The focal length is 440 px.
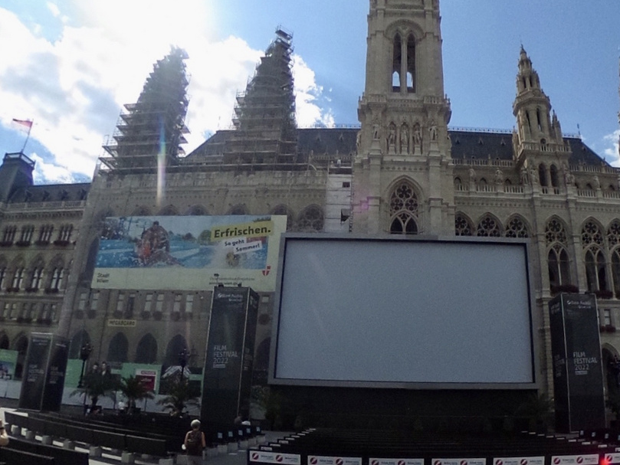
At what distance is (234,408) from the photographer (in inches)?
724

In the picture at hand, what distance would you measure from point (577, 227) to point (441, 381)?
22590 mm

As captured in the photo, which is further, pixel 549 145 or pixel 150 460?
pixel 549 145

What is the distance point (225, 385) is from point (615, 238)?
31878mm

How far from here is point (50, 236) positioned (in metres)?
44.2

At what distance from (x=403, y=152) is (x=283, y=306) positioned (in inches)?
701

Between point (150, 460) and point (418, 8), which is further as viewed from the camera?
point (418, 8)

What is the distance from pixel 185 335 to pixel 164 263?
5.45 meters

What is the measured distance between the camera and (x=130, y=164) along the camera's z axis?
1676 inches

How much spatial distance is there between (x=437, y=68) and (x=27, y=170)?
146 feet

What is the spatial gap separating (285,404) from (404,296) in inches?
304

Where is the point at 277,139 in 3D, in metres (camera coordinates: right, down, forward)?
(-2.39, -7.84, 40.02)

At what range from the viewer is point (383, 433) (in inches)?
611

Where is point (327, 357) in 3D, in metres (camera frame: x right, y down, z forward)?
(0.87, 5.46, 18.52)

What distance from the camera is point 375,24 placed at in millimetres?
36544

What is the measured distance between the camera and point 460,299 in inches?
732

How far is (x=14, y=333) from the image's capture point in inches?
1585

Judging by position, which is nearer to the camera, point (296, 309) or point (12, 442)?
point (12, 442)

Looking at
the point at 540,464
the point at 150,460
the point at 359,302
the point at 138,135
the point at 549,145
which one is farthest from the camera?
the point at 138,135

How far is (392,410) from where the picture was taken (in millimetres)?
18792

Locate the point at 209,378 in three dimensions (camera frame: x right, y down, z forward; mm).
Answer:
(-4121, 6278, 18877)

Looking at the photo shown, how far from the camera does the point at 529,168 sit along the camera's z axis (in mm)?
34584

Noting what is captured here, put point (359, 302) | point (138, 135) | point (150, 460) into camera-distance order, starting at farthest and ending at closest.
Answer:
point (138, 135), point (359, 302), point (150, 460)
